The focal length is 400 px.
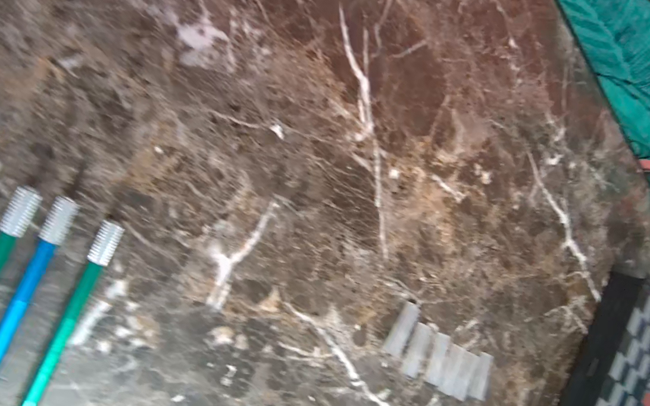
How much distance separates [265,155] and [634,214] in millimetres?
540

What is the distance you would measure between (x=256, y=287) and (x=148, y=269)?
0.066 metres

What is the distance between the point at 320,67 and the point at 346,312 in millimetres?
163

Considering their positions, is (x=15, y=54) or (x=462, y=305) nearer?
(x=15, y=54)

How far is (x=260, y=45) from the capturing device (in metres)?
0.233

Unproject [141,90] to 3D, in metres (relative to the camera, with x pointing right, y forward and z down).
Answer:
(-0.093, 0.201, -0.054)

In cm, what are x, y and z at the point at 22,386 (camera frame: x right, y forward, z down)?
(-14.6, 18.8, 8.3)

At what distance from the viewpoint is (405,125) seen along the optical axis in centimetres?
30.2

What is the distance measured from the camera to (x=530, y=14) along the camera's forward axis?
36.8 centimetres

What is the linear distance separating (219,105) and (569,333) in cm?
48.5

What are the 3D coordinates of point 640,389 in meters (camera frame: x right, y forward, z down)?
(0.410, 0.535, 0.228)

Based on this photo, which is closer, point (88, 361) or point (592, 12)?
point (88, 361)

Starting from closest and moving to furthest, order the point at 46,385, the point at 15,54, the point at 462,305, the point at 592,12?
the point at 15,54 < the point at 46,385 < the point at 462,305 < the point at 592,12

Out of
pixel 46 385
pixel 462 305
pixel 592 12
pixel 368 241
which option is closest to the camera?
pixel 46 385

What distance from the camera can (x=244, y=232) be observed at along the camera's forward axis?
0.242 m

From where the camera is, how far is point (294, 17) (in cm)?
24.2

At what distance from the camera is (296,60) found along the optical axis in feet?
0.808

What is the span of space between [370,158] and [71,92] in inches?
7.26

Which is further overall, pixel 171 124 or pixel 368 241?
pixel 368 241

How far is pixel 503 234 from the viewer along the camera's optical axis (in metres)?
0.390

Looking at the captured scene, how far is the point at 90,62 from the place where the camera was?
18.7cm

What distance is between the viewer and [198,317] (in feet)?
0.764

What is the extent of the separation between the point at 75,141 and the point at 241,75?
0.301ft
